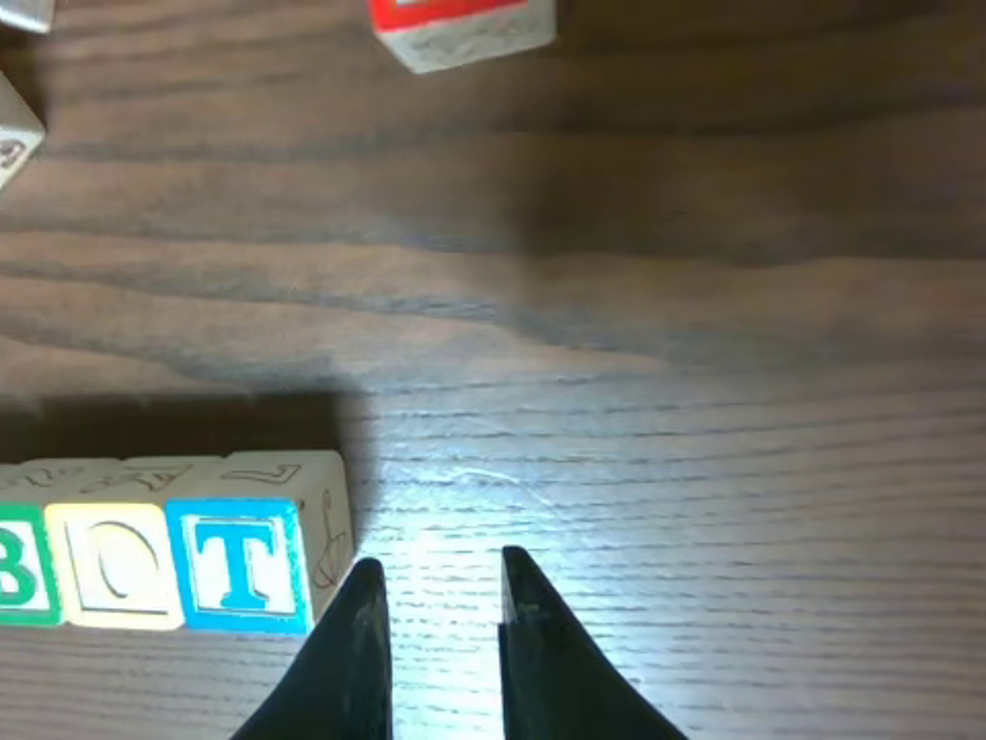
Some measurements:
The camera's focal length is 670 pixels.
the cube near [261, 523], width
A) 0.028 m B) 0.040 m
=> B
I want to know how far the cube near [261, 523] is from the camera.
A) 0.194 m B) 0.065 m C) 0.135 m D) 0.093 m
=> C
